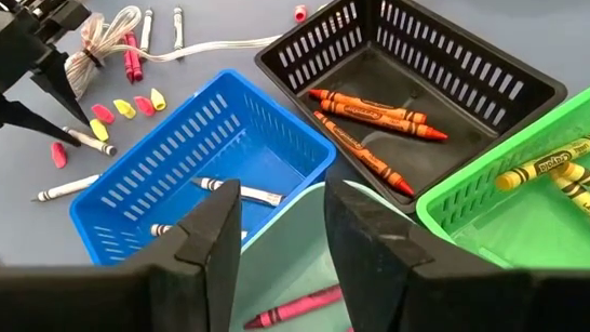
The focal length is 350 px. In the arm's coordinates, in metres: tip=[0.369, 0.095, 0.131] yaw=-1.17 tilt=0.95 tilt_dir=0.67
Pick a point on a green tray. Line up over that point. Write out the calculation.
Green tray: at (521, 227)
Where the gripper would land: (346, 270)
Gap right in the picture ≈ 0.101 m
Gap up in the picture ≈ 0.018 m
Picture right, in the arm's axes = (cos(yaw), sin(yaw)) = (cos(-1.17), sin(-1.17)) = (0.390, -0.921)
Picture up, in the arm's axes = (-sin(yaw), cos(yaw)) = (0.921, 0.390)
Move = gap right × picture right + gap up × picture up = 0.101 × (0.390, -0.921) + 0.018 × (0.921, 0.390) = (0.056, -0.086) m
New position = tip + move = (0.369, 0.095) + (0.056, -0.086) = (0.425, 0.009) m
Distance to move = √(0.056² + (-0.086)²) = 0.103 m
Lined up before moving (within 0.02 m)? 0.103 ≥ 0.02, so no
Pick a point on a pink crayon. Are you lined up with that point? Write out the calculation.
Pink crayon: at (317, 300)
Where the gripper would land: (346, 270)
Gap right in the picture ≈ -0.018 m
Gap up in the picture ≈ -0.016 m
Picture right, in the arm's axes = (cos(yaw), sin(yaw)) = (cos(-1.17), sin(-1.17)) = (0.390, -0.921)
Picture up, in the arm's axes = (-sin(yaw), cos(yaw)) = (0.921, 0.390)
Move = gap right × picture right + gap up × picture up = -0.018 × (0.390, -0.921) + (-0.016) × (0.921, 0.390) = (-0.022, 0.010) m
New position = tip + move = (0.369, 0.095) + (-0.022, 0.010) = (0.347, 0.105) m
Distance to move = √((-0.022)² + 0.010²) = 0.024 m
Lined up (within 0.02 m)? 0.024 ≥ 0.02, so no
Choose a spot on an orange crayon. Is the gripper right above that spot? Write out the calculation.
Orange crayon: at (399, 185)
Where the gripper would land: (346, 270)
Gap right in the picture ≈ 0.042 m
Gap up in the picture ≈ 0.051 m
Picture right, in the arm's axes = (cos(yaw), sin(yaw)) = (cos(-1.17), sin(-1.17)) = (0.390, -0.921)
Picture up, in the arm's axes = (-sin(yaw), cos(yaw)) = (0.921, 0.390)
Move = gap right × picture right + gap up × picture up = 0.042 × (0.390, -0.921) + 0.051 × (0.921, 0.390) = (0.063, -0.019) m
New position = tip + move = (0.369, 0.095) + (0.063, -0.019) = (0.432, 0.076) m
Distance to move = √(0.063² + (-0.019)²) = 0.066 m
Lined up (within 0.02 m)? 0.066 ≥ 0.02, so no
